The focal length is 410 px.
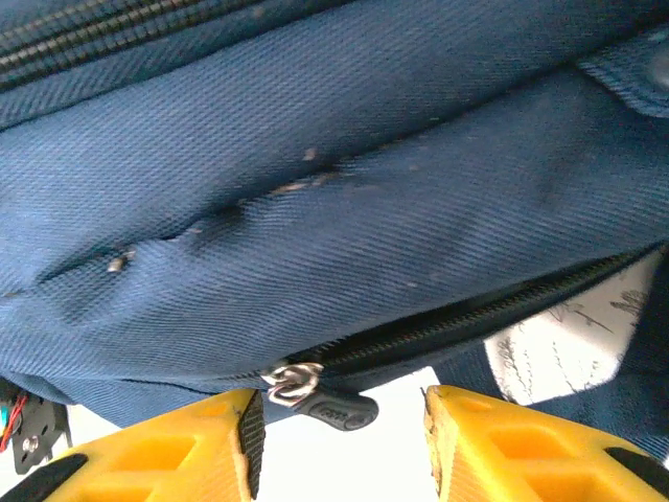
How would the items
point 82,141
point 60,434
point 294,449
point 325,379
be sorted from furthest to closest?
point 60,434 > point 294,449 > point 325,379 > point 82,141

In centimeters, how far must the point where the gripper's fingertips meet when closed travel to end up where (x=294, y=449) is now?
15.6

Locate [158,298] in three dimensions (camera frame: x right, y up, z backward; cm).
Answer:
(-3.0, -0.8, -6.7)

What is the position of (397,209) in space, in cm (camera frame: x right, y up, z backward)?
(1.0, 0.7, -6.5)

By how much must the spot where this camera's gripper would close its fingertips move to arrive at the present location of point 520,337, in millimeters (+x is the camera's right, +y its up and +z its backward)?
(80, -3, -88)

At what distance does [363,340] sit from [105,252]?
5.1 cm

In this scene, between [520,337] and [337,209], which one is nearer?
[337,209]

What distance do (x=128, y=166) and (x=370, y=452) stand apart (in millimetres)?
188

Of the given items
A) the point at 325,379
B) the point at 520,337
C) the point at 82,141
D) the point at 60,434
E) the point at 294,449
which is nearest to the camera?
the point at 82,141

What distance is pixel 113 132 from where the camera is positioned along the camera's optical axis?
61mm

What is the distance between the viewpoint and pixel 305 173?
0.066 meters

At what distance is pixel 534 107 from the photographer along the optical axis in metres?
0.065

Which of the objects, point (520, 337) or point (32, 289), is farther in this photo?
point (520, 337)

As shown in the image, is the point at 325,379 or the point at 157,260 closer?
the point at 157,260

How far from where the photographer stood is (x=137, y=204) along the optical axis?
0.064 m

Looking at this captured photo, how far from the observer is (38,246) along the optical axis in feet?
0.220

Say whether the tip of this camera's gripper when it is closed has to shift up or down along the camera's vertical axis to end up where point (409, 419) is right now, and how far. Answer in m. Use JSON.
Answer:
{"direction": "down", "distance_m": 0.046}

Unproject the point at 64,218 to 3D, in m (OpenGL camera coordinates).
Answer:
(-0.044, 0.005, -0.065)

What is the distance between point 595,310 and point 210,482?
16.7 cm

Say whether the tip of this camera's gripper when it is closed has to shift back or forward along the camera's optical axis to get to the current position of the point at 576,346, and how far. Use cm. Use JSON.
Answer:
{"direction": "forward", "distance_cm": 7.5}

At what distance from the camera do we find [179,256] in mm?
66

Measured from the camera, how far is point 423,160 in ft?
0.217

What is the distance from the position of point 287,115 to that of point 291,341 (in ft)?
0.129

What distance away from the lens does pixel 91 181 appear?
6.3 centimetres

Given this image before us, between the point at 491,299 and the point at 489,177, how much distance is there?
29 mm

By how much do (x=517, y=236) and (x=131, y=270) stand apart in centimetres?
6.4

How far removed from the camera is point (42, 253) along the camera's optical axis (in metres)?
0.067
